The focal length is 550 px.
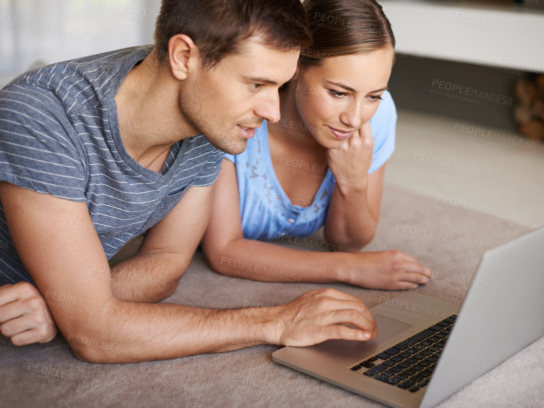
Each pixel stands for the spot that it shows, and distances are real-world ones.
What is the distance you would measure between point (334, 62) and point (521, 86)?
2.75 m

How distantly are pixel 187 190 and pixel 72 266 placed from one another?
396 millimetres

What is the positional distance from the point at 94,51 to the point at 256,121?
3201 mm

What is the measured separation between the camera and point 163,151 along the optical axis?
1159 mm

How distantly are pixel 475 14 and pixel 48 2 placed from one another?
2.63 m

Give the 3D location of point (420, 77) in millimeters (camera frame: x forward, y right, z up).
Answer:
(4164, 1139, 965)

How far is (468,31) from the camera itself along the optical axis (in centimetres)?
290

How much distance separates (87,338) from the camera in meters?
0.96

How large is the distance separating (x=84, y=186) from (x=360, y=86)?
63 cm

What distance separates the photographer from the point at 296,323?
3.45 ft

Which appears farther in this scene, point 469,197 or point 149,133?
point 469,197

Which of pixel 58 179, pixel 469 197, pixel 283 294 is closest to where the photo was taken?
pixel 58 179

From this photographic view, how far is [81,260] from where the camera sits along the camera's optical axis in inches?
36.2

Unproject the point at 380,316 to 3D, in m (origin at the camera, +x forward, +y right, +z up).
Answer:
(1.17, 0.23, -0.24)

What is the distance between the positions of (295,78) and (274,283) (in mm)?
529

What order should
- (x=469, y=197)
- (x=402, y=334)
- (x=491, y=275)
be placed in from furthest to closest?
(x=469, y=197), (x=402, y=334), (x=491, y=275)

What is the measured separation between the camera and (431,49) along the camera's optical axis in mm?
3046

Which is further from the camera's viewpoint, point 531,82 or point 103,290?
point 531,82

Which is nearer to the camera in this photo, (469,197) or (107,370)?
(107,370)

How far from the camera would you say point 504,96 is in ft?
12.1

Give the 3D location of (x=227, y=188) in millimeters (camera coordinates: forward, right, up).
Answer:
(1416, -115, 39)

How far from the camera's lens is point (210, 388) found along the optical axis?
974mm

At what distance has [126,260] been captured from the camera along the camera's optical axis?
1243mm
